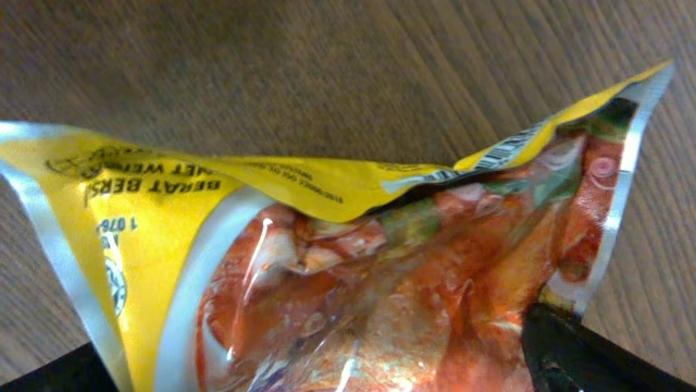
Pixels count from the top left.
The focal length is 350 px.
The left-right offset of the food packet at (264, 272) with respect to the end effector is 1.5 centimetres left.
